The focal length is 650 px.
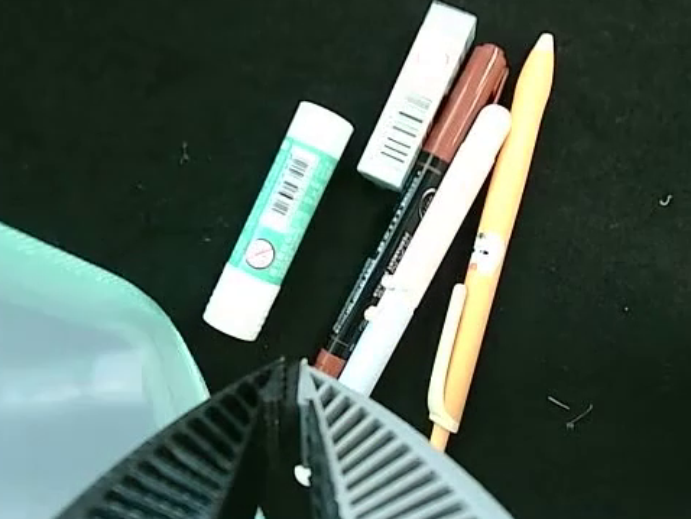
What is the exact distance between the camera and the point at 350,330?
231mm

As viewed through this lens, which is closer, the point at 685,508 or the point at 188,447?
the point at 188,447

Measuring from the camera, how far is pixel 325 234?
0.242 meters

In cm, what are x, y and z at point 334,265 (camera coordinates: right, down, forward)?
(-0.4, 0.2, 24.0)

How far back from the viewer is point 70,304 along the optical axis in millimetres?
246

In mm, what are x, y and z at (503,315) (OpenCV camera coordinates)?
(56, 20, 230)

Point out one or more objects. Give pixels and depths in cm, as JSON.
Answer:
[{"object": "white pen", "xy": [445, 213], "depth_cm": 22.4}, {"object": "orange pen", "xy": [503, 213], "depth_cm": 22.2}, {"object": "glue stick", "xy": [278, 219], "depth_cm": 22.5}, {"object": "eraser", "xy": [418, 94], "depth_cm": 22.7}, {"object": "brown marker", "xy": [424, 182], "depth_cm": 22.6}]

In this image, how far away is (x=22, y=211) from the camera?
10.10 inches

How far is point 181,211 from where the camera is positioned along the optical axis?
253 millimetres

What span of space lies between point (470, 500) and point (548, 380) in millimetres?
142

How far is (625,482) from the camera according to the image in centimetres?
21.8

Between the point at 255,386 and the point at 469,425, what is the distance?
0.388 feet

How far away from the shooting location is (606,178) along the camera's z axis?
0.228m

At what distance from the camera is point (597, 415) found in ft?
0.729

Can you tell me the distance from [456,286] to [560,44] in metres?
0.094

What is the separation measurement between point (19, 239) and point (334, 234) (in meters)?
0.121

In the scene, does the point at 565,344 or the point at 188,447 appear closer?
the point at 188,447
